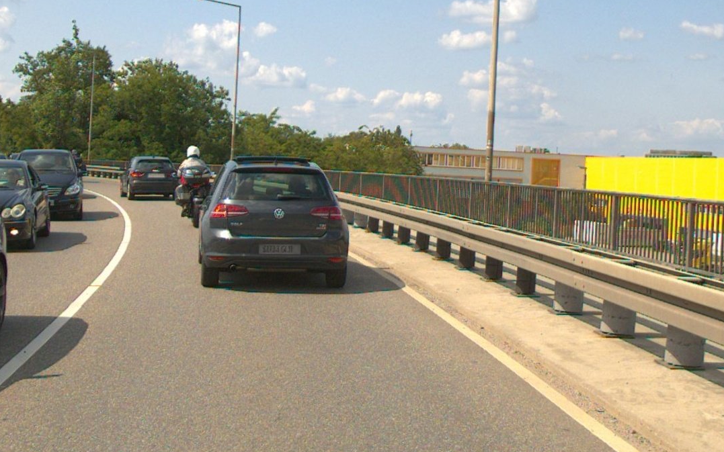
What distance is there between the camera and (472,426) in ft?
21.4

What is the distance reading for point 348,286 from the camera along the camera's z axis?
12219mm

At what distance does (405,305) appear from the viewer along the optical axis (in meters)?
11.5

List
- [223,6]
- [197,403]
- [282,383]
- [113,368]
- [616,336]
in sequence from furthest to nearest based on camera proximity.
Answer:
1. [223,6]
2. [616,336]
3. [113,368]
4. [282,383]
5. [197,403]

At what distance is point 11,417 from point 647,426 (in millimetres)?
3720

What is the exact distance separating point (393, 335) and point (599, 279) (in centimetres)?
188

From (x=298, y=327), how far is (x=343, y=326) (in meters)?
0.47

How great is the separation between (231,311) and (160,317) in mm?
749

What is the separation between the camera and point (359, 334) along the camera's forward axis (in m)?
9.67

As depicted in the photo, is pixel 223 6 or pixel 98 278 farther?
pixel 223 6

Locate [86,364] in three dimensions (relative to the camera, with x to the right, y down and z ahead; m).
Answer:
(-2.04, 0.98, 8.05)

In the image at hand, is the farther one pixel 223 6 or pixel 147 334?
pixel 223 6

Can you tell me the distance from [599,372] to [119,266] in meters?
8.84

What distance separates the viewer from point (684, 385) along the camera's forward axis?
7.27 meters

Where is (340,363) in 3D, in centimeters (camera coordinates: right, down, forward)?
(-16, 99, 830)

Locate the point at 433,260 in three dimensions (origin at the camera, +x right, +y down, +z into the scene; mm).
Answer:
(1010, 464, 15631)

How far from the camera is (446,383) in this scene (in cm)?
771

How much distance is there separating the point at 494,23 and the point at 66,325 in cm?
1534

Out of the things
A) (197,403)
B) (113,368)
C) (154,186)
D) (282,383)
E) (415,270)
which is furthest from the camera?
(154,186)

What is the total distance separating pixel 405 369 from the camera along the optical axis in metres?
8.21

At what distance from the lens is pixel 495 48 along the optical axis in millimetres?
23446

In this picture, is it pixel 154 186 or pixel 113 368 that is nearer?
pixel 113 368

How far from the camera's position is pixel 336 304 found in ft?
38.4
